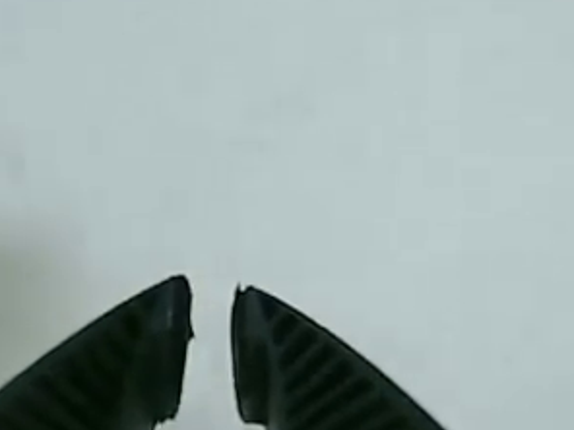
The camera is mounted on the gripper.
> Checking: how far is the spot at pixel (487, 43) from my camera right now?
21 centimeters
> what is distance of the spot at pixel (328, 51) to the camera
20 centimeters
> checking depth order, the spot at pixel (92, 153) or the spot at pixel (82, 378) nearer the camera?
the spot at pixel (82, 378)
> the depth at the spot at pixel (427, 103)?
21 centimeters
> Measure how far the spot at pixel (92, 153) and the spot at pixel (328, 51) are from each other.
6 centimeters
